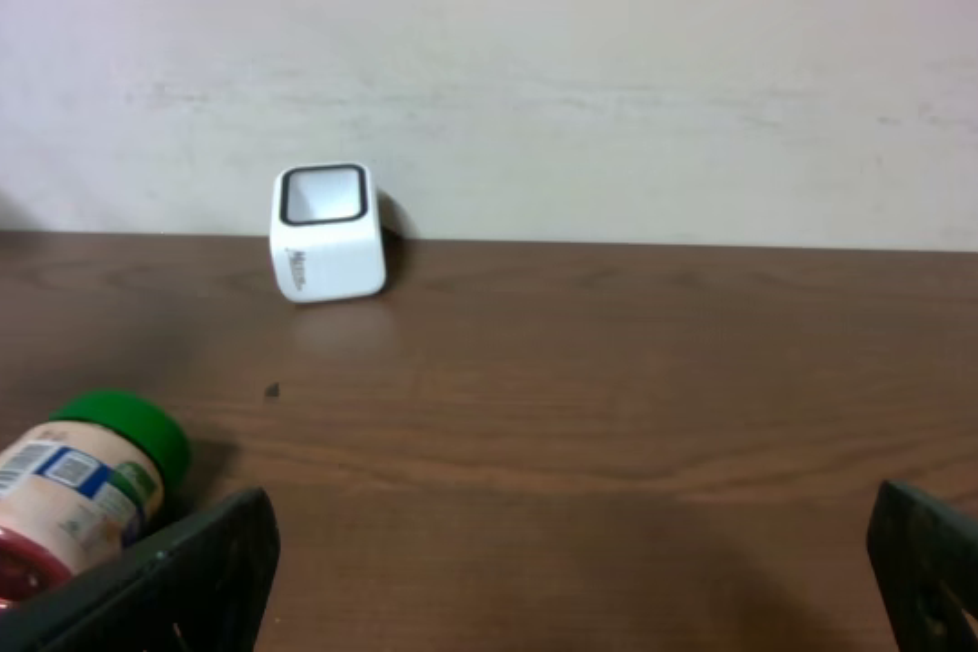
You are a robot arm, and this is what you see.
Q1. If I put my fingers on the right side of the jar, from the camera's view, are they between the jar and the scanner?
A1. yes

Q2. If the centre marker had to be moved to sit on the jar, should the marker go right or left?
A2. left

Q3. Reading the photo row by row from the bottom, which of the jar or the scanner would you reach first?
A3. the jar

Q4. Gust hitting the scanner on its centre-facing side: would it move left or right in the photo?
A4. left

